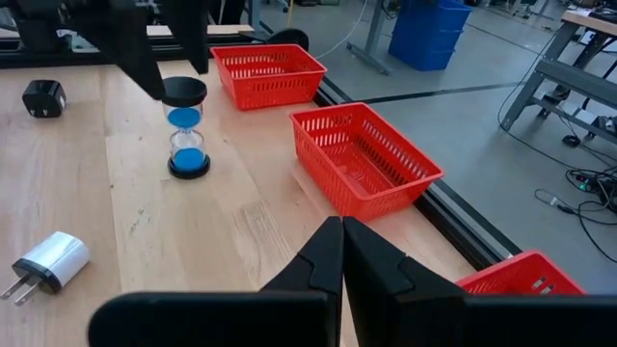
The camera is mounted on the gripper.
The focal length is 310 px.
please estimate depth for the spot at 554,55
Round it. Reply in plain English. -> Seen from the camera, the spot at 554,55 lies at a depth of 1.9 metres.
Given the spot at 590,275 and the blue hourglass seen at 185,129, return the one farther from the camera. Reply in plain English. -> Between the spot at 590,275 and the blue hourglass seen at 185,129, the one lying at greater depth is the spot at 590,275.
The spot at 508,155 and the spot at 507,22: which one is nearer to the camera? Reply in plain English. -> Comparing the spot at 508,155 and the spot at 507,22, the smaller distance from the camera belongs to the spot at 508,155.
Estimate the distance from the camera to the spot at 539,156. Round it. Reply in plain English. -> In camera coordinates, the spot at 539,156 has a depth of 2.0 metres.
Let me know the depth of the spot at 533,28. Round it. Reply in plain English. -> The spot at 533,28 appears at a camera distance of 4.4 metres.
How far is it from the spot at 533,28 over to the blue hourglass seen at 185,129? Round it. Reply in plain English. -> The real-world distance between the spot at 533,28 and the blue hourglass seen at 185,129 is approximately 5.7 metres.
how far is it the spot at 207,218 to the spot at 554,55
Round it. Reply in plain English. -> The distance from the spot at 207,218 to the spot at 554,55 is 2.4 metres.
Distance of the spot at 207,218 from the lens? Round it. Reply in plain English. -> The spot at 207,218 is at a depth of 0.3 metres.
